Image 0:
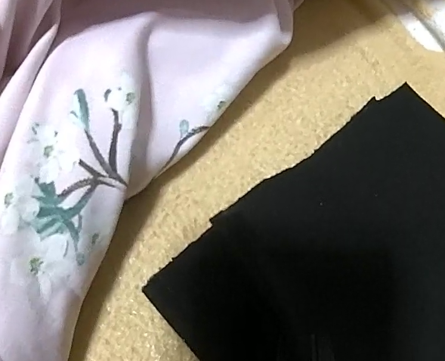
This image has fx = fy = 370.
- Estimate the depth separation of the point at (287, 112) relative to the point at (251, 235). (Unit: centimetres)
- It's 2.9 centimeters deeper.
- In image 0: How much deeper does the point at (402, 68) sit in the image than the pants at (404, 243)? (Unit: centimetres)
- 4.0 centimeters more distance.
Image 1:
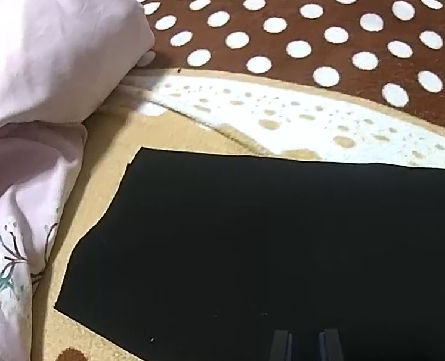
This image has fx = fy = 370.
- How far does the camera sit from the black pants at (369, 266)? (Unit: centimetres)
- I'd say 22.5 centimeters.
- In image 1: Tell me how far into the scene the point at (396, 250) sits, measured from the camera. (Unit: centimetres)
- 22.6 centimeters.
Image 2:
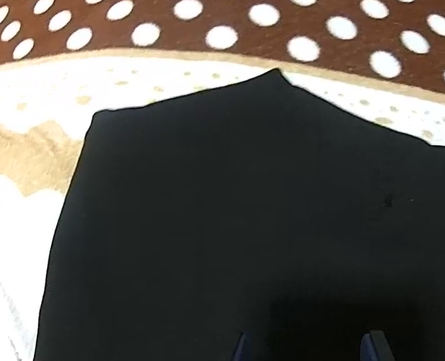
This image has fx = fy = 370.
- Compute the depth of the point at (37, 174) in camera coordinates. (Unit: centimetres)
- 24.8 centimeters from the camera.
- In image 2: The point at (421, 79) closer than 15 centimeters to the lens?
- no
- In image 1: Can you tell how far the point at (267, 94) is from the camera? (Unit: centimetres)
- 33.7 centimeters or so.
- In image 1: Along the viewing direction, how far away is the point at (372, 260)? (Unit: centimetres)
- Estimated at 22.7 centimeters.
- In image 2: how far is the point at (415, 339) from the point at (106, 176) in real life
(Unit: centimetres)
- My estimate is 20.3 centimeters.
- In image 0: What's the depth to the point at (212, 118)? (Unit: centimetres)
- It's 15.6 centimeters away.
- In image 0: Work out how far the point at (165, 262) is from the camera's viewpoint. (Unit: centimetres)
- Its depth is about 15.2 centimeters.
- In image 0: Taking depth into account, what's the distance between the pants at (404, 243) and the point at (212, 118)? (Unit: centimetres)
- Around 9.8 centimeters, point to point.
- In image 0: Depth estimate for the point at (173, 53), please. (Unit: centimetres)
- 14.6 centimeters or so.
